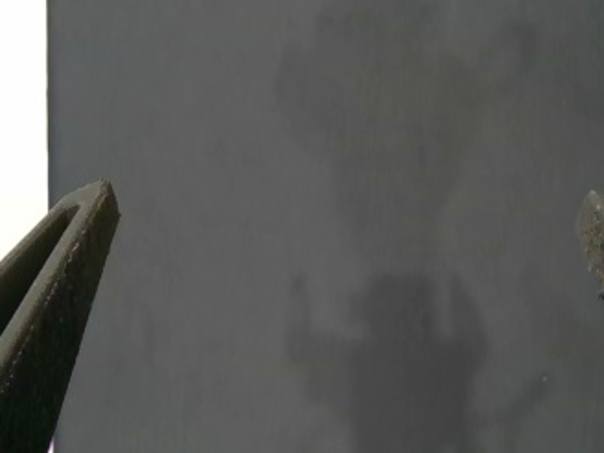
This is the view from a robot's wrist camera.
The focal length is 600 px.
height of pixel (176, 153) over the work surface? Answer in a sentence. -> It's 0.0 cm up.
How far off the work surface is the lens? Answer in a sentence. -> It's 43.1 cm up.
